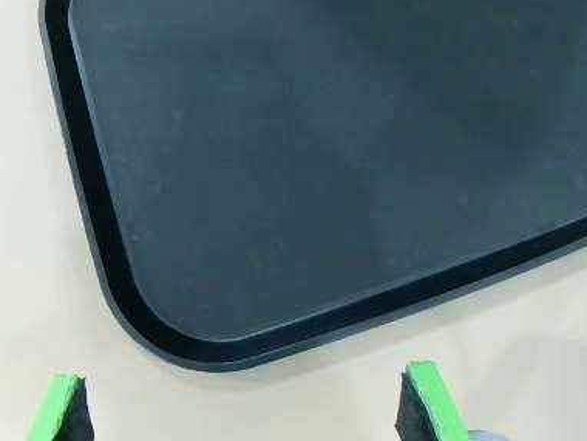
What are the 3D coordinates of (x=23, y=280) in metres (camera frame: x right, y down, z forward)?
(-0.141, 0.032, 0.269)

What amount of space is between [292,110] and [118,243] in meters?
0.111

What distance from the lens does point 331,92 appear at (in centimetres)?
28.4

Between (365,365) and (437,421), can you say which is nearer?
(437,421)

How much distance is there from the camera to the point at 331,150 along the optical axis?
0.915 feet

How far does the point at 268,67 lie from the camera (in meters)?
0.286

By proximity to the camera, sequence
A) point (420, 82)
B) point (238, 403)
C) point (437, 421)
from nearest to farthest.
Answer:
point (437, 421)
point (238, 403)
point (420, 82)

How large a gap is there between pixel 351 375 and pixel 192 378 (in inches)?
3.06

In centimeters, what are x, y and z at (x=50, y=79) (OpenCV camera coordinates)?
(-12.9, -7.6, 27.2)

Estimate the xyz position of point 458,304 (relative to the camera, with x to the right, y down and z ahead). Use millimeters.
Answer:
(83, 41, 272)

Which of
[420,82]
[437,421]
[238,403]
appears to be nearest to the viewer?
[437,421]

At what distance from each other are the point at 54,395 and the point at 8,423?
18.1 cm

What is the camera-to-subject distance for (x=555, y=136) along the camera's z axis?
0.931 feet

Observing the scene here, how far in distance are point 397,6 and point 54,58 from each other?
0.626 ft

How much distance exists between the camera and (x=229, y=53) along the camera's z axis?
0.287 meters

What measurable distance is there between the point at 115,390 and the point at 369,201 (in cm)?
15.8

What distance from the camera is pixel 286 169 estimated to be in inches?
10.90

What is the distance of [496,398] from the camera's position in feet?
0.866

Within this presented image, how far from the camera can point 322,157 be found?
27.8cm

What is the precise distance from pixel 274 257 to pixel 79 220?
10.3 cm

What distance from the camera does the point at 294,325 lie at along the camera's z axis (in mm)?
264

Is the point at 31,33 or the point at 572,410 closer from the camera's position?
the point at 572,410
